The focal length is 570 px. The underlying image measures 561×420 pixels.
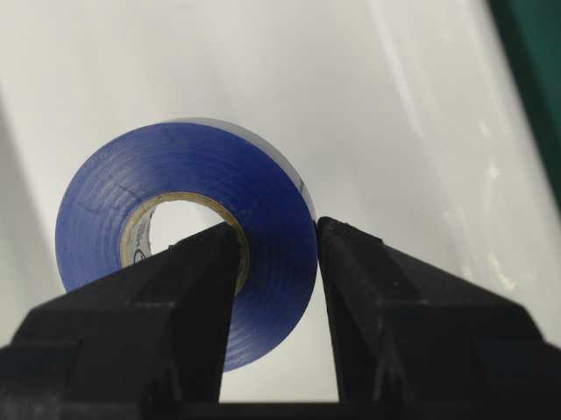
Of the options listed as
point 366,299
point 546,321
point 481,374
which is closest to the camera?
point 481,374

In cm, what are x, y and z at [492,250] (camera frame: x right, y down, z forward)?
(8.7, 1.3, 23.0)

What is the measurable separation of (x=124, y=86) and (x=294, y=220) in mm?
124

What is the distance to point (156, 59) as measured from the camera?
0.237 m

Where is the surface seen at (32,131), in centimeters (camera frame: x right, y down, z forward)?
(-10.0, -3.5, 23.3)

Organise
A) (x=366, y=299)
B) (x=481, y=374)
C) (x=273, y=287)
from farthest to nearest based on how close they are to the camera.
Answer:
(x=273, y=287)
(x=366, y=299)
(x=481, y=374)

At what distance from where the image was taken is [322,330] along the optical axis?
0.239 meters

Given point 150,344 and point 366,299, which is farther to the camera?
point 366,299

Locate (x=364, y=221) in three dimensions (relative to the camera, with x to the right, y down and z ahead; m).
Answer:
(0.036, 0.002, 0.233)

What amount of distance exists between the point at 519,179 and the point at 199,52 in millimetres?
140

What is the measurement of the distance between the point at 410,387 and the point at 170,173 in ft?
0.296

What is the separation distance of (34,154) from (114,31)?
6.0 cm

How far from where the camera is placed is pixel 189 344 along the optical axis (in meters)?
0.102

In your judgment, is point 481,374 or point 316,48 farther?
point 316,48

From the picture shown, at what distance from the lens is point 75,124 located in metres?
0.234

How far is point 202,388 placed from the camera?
0.116 metres

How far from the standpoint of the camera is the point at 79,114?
9.23 inches

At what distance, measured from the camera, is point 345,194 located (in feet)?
0.770

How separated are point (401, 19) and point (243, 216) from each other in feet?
0.445

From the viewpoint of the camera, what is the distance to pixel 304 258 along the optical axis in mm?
150

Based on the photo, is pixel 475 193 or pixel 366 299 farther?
pixel 475 193

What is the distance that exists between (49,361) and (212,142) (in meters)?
0.078

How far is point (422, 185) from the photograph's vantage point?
0.237m
